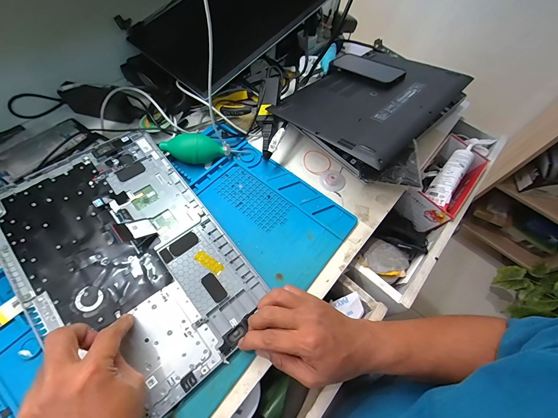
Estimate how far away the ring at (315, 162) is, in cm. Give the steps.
Opposite edges: (302, 162), (331, 162)
Physical size ≈ 5.4 cm
Size in pixels = 331 - 302 = 29 px
Focal length ≈ 260 px
Depth = focal length · physical size / size in pixels = 260 · 5.4 / 29 = 48.4 cm
